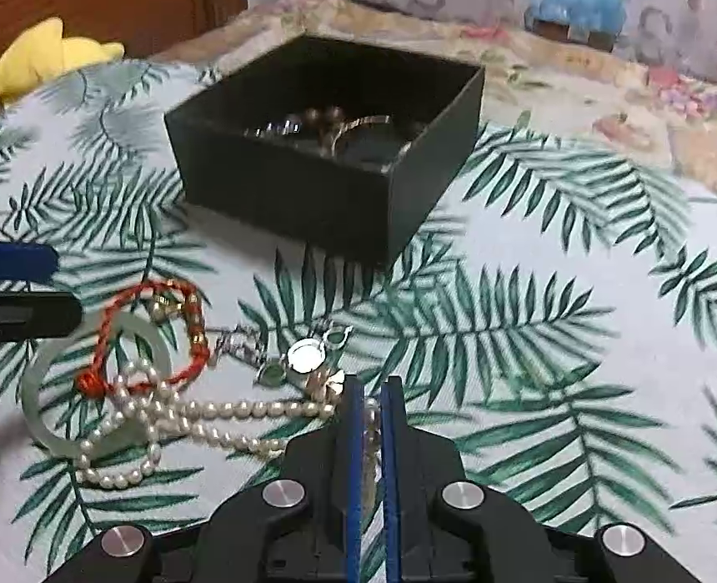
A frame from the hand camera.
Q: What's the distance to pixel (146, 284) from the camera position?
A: 23.3 cm
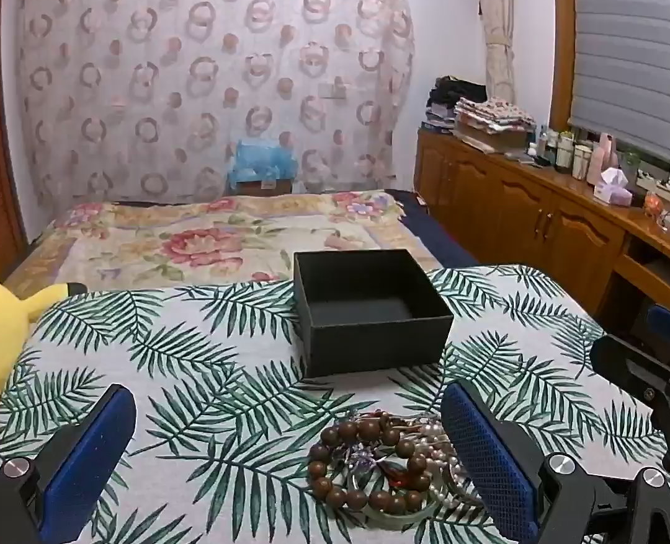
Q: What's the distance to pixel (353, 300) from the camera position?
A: 43.0 cm
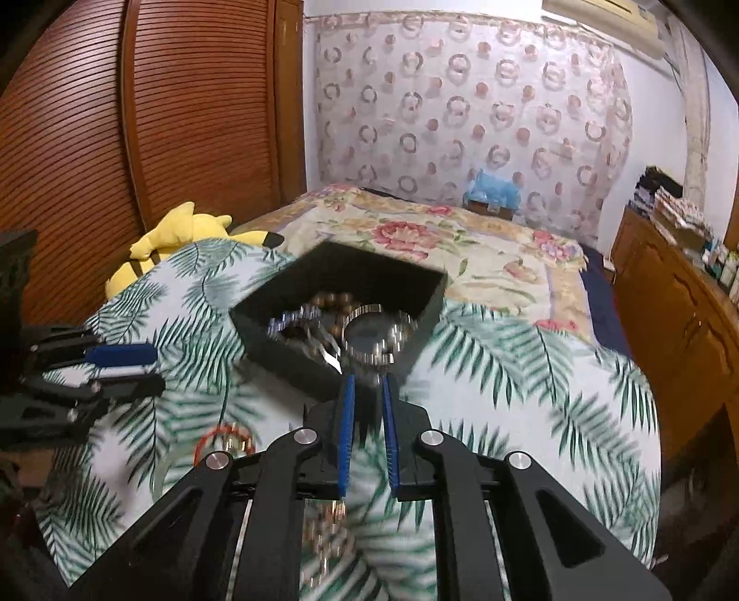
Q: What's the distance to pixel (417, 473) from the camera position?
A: 6.7 cm
